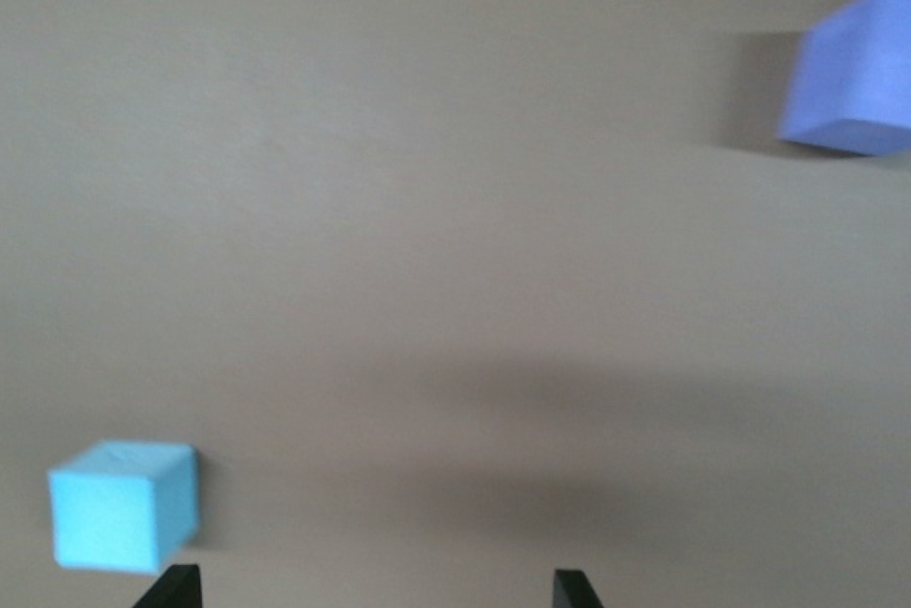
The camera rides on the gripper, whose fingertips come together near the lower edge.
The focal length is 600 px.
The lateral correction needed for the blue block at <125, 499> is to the left.
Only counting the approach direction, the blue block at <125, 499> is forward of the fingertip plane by 174 mm.
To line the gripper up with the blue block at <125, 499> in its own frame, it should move 157 mm left and 38 mm down.
